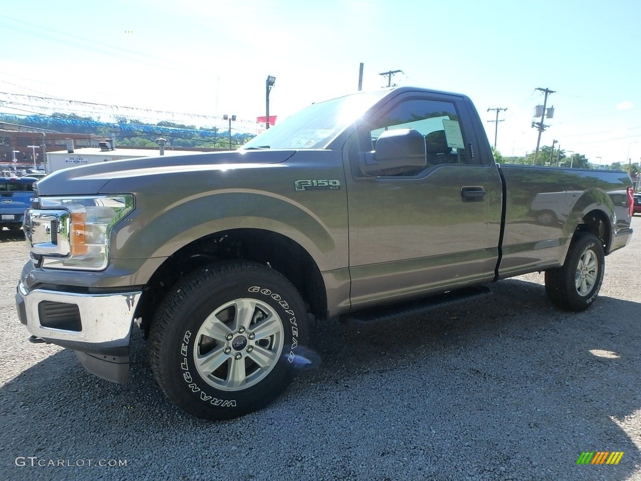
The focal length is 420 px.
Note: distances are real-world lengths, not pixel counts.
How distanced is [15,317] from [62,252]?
2.67 m

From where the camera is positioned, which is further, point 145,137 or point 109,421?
point 145,137

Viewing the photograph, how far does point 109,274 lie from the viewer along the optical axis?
204 centimetres

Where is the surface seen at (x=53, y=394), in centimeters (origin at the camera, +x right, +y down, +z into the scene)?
(-171, 98, 266)

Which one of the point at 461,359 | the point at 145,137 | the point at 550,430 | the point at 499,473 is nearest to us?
the point at 499,473

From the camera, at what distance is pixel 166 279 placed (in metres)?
2.54

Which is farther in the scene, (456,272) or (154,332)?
(456,272)

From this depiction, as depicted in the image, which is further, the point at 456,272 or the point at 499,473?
the point at 456,272

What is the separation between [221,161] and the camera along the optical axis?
2461 mm

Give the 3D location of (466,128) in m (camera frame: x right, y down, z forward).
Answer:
(1.25, -0.96, 3.57)

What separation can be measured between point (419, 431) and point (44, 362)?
2723 millimetres

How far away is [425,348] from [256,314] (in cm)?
170

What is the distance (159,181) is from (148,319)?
2.90 ft

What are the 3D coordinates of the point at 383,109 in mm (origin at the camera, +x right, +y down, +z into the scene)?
(460, -955, 3049)

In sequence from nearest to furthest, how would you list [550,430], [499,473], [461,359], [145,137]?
[499,473], [550,430], [461,359], [145,137]

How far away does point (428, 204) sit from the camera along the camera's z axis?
3049mm

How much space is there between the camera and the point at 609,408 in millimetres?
2619

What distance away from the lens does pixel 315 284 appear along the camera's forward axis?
2787 millimetres

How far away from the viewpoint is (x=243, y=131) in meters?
34.8

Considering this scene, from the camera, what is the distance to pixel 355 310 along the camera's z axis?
2912 mm

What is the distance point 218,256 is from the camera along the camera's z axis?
2.73 meters

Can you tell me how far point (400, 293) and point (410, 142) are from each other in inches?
44.0

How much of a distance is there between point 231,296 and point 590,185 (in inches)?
158
